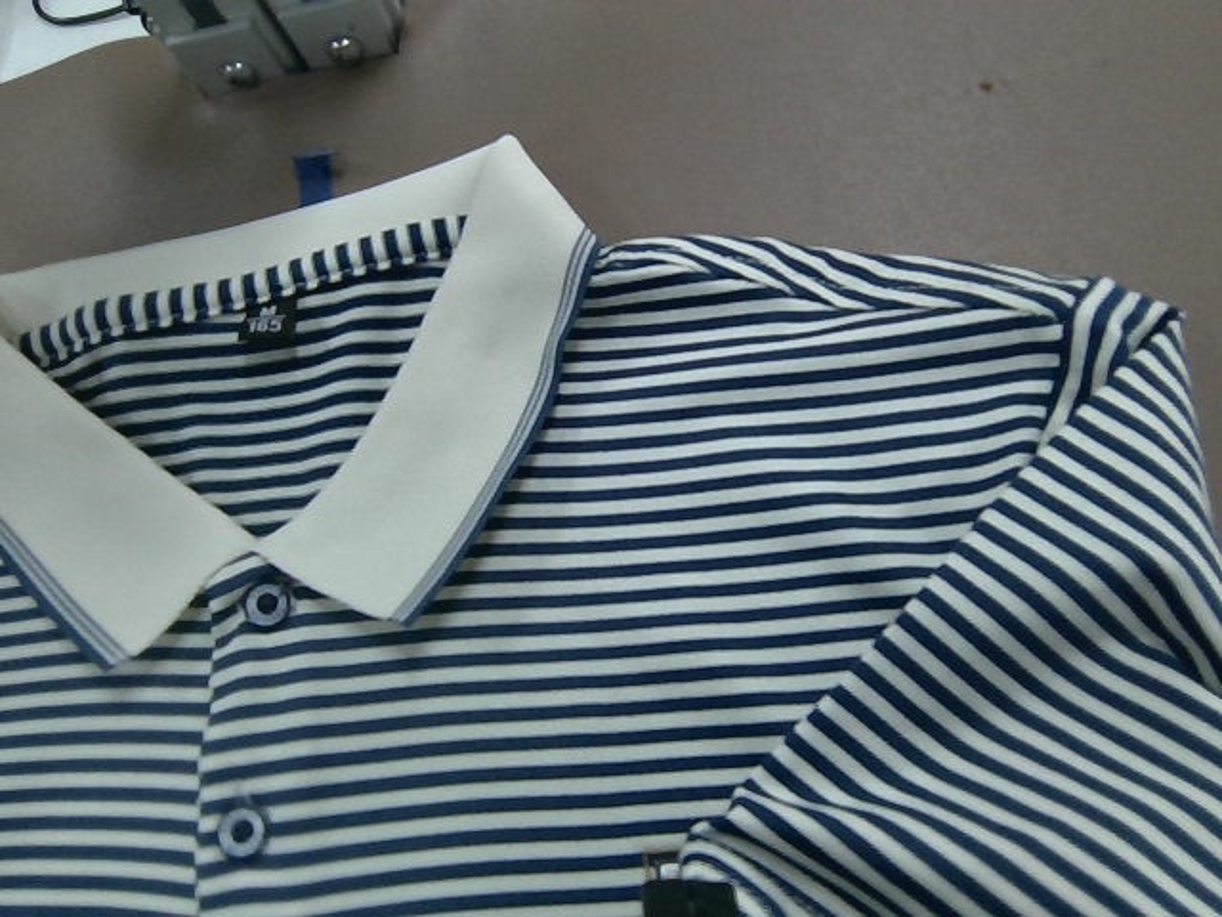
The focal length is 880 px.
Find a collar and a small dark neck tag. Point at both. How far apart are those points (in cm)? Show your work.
Collar: pixel (111, 543), depth ≈ 22.0 cm
Small dark neck tag: pixel (270, 323), depth ≈ 23.4 cm
Difference across the image ≈ 6.6 cm
Depth difference = 23.4 - 22.0 = 1.4 cm
Straight-line distance = √(difference across the image² + depth difference²) = √(6.6² + 1.4²) = 6.7 cm
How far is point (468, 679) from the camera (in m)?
0.203
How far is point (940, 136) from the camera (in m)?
0.232
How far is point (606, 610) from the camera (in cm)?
20.3
